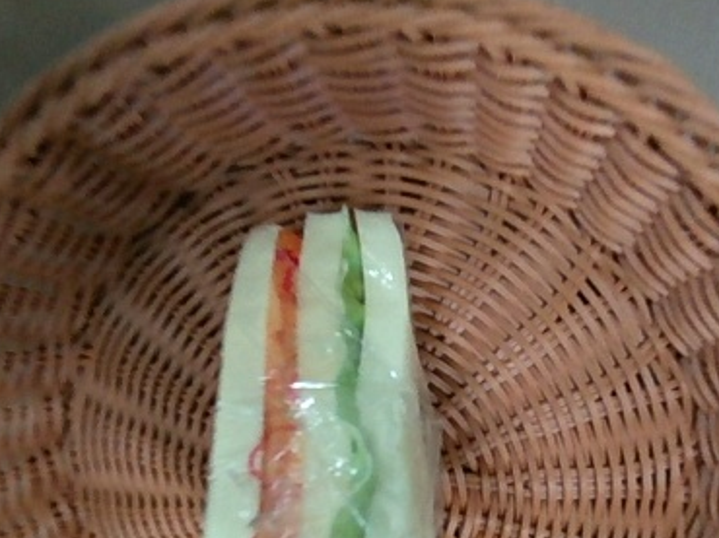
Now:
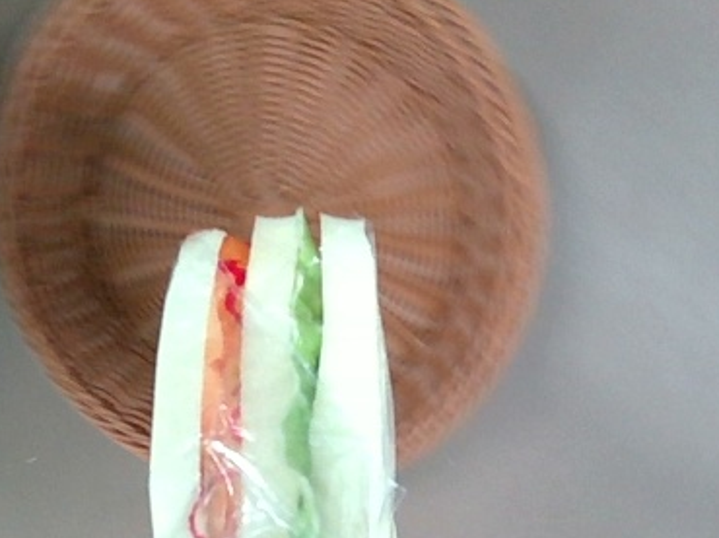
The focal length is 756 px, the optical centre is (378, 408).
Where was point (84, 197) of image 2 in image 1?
[71, 347]
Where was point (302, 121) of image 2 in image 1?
[461, 336]
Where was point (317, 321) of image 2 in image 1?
moved
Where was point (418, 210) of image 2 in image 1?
[611, 533]
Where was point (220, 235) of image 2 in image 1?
moved
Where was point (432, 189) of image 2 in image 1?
[645, 507]
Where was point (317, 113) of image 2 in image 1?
[491, 333]
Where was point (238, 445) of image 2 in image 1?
moved
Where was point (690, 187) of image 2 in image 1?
out of view
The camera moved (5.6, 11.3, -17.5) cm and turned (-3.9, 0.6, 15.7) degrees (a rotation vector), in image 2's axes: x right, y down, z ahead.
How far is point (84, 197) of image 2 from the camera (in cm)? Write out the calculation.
Match in image 1: (71, 347)
Lens distortion: small
Corrected for the turn = (71, 347) rotated by (3.9, -0.6, -15.7) degrees = (48, 383)
Disparity in y = 383 − 197 = 186 px
Pixels from centre = 383 − 408 = -25 px
Depth = (focal length × move down − pixels from centre × move ahead) / disparity = (756 × 11.3 − (-25) × (-17.5)) / 186 = (8542.8 − 437.5) / 186 = 8105.3 / 186 = 43.6 cm
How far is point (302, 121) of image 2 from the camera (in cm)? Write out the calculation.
Match in image 1: (461, 336)
Lens distortion: small
Corrected for the turn = (461, 336) rotated by (3.9, -0.6, -15.7) degrees = (424, 265)
Disparity in y = 265 − 121 = 144 px
Pixels from centre = 265 − 408 = -143 px
Depth = (focal length × move down − pixels from centre × move ahead) / disparity = (756 × 11.3 − (-143) × (-17.5)) / 144 = (8542.8 − 2502.5) / 144 = 6040.3 / 144 = 41.9 cm
